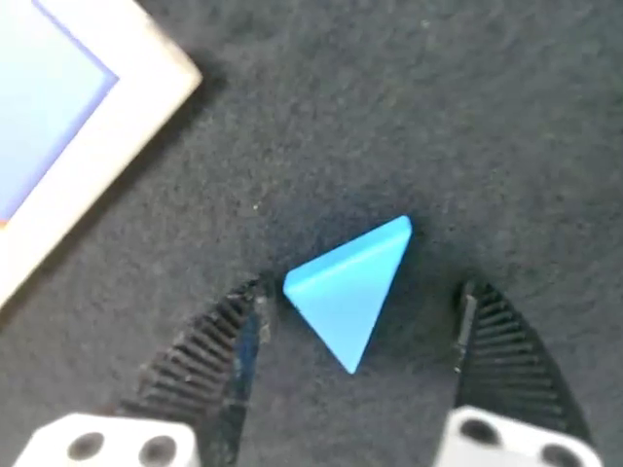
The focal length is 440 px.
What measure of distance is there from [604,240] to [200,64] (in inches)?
4.04

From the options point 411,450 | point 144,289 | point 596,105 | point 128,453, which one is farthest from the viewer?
point 411,450

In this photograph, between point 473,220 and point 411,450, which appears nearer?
point 473,220

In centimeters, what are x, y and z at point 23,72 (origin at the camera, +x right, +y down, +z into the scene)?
(-5.8, -3.2, 9.1)

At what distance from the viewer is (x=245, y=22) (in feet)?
0.289

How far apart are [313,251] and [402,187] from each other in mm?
28

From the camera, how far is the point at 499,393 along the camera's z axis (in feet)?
0.276

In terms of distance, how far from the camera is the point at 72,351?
134 millimetres

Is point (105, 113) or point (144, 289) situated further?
point (144, 289)

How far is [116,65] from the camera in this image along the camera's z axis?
0.089 m

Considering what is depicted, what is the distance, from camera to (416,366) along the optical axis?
131 mm

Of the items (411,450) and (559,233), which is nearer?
(559,233)

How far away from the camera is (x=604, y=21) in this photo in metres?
0.085

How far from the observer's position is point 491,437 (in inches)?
2.94

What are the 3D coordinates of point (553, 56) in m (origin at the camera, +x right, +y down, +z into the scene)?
(0.049, -0.034, 0.088)

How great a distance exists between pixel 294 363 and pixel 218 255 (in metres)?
0.042

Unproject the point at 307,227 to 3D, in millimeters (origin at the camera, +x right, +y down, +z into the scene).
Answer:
(0, 0, 110)

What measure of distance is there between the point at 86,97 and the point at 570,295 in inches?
4.94

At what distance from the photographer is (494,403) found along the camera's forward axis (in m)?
0.083

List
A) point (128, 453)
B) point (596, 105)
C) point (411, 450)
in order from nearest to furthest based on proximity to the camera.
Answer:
point (128, 453), point (596, 105), point (411, 450)

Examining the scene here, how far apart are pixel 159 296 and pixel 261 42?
0.238 ft

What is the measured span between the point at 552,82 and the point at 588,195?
0.095 ft

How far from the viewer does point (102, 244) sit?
0.115 meters
